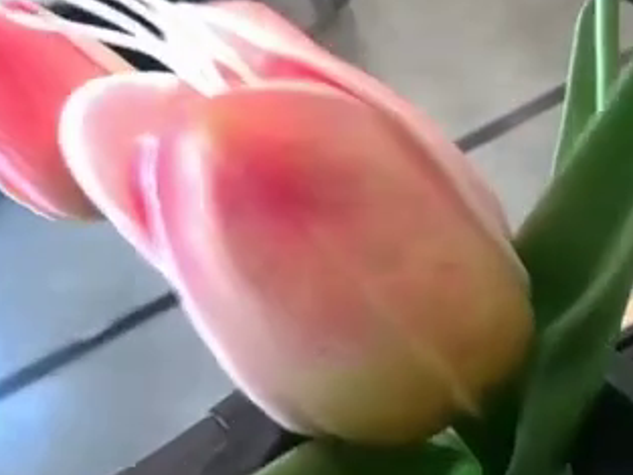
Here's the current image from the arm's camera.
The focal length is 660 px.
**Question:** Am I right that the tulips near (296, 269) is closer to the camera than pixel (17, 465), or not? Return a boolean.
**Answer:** True

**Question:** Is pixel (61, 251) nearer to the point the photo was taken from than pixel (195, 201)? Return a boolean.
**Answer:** False

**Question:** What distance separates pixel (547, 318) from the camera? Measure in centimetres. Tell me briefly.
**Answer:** Its depth is about 7.8 centimetres.

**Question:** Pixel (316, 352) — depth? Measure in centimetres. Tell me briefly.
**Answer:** 7.0 centimetres or so.

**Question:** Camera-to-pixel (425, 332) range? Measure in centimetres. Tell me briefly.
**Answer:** Around 7.0 centimetres.

